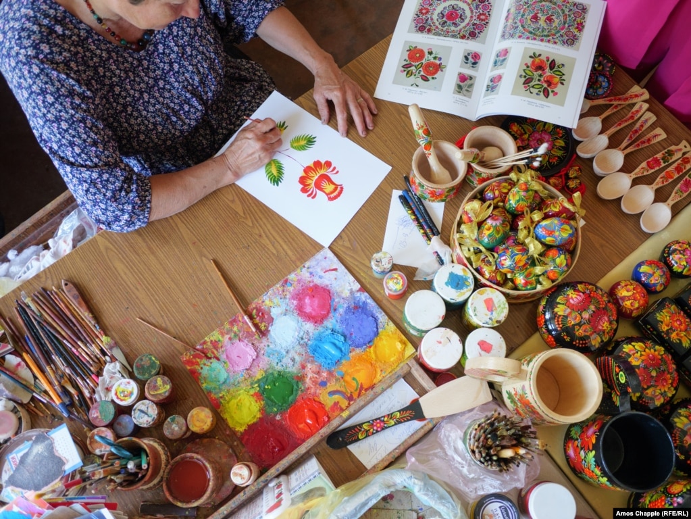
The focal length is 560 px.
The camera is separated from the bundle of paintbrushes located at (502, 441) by 34 inches.
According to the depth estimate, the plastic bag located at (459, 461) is 36 inches from the camera.
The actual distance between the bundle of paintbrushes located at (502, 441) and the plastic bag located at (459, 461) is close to 4 inches.
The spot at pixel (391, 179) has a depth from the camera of 45 inches.
